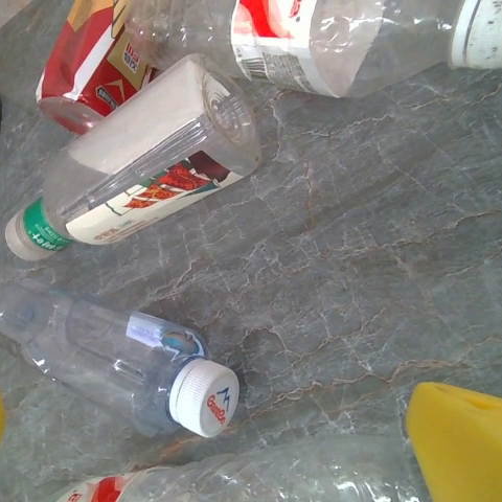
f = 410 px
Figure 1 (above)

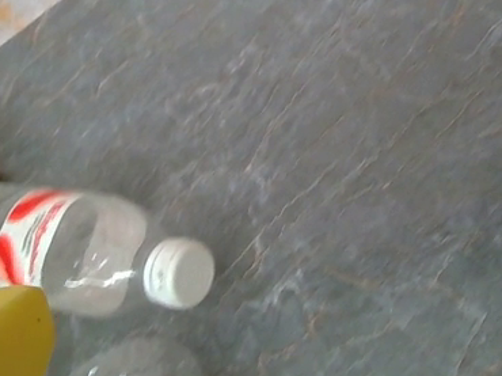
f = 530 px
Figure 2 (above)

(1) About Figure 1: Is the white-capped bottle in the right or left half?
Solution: left
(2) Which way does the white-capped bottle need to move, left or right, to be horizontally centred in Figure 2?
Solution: right
